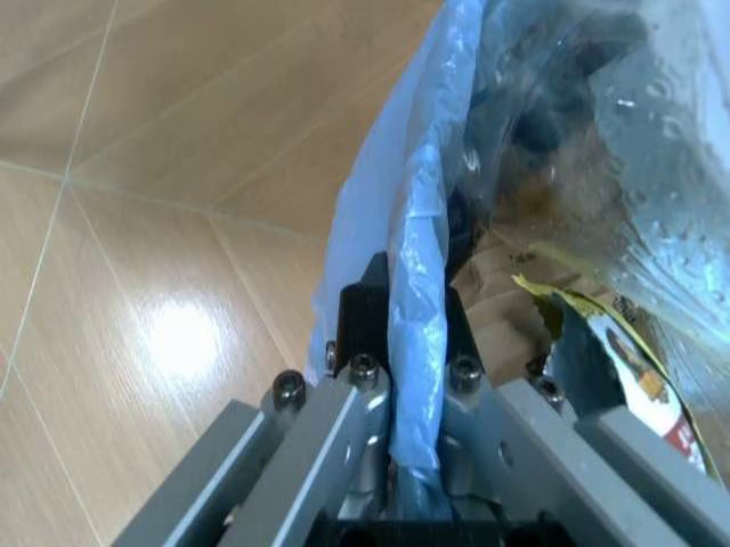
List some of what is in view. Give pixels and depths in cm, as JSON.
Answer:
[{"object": "crinkly light-blue bag", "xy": [415, 286], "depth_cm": 9.0}]

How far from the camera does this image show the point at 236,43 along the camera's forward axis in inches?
24.51

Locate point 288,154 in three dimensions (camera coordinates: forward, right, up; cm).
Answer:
(60.7, -12.2, 14.8)

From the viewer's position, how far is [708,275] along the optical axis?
0.112m

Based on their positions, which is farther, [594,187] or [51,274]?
[51,274]

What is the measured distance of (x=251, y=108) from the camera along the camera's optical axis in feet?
1.994

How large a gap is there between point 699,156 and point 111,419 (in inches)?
23.80

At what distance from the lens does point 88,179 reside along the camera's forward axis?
539 mm

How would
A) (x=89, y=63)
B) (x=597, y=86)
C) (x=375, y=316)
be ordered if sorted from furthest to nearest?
(x=89, y=63), (x=597, y=86), (x=375, y=316)

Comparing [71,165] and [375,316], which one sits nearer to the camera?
[375,316]

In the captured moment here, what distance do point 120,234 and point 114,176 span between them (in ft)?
0.227

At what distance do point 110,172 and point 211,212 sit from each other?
152mm

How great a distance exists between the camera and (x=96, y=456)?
48.1cm

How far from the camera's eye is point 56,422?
0.479 m

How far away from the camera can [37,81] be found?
549 mm

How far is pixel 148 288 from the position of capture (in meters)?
0.529

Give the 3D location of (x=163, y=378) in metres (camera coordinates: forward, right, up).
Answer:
(0.512, -0.277, -0.108)

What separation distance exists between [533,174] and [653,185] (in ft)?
0.129
